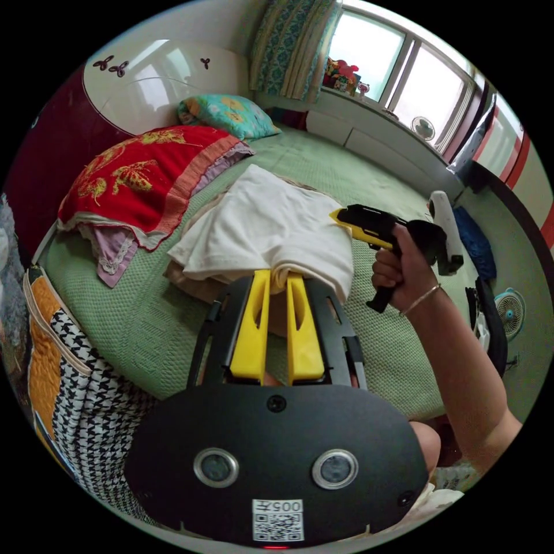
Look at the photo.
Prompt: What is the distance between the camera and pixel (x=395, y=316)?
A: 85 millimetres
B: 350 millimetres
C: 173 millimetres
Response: B

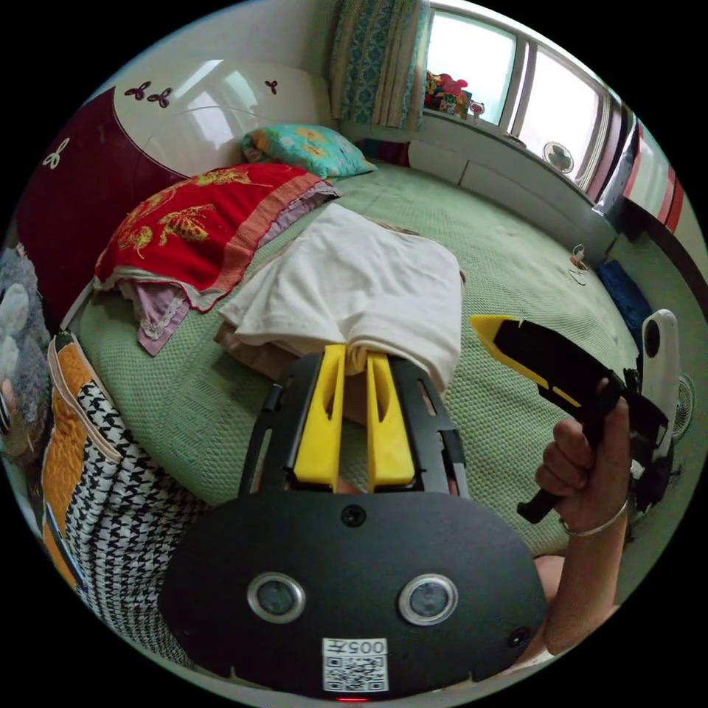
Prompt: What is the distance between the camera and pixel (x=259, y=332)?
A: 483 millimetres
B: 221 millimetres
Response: B

